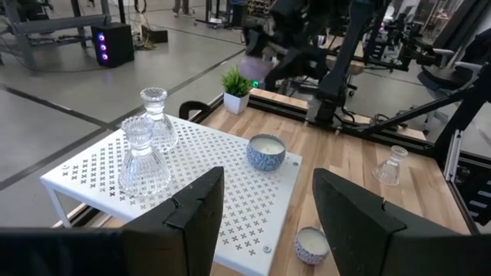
Query: Would a 60cm advance of the TCP along its approach vector fall short of the blue-patterned cup located at <266, 149>? Answer in JSON.
Result: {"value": false}
Query: How far laterally do the gripper fingers have to travel to be aligned with the round patterned candle stick holder located at <311, 241> (cm)? No need to be exact. Answer in JSON. Positive means left.
Result: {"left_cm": -10}
Query: How far does the TCP still need to travel forward to reach the level of the round patterned candle stick holder located at <311, 241> (cm)? No need to be exact. Answer in JSON.
Result: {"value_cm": 26}
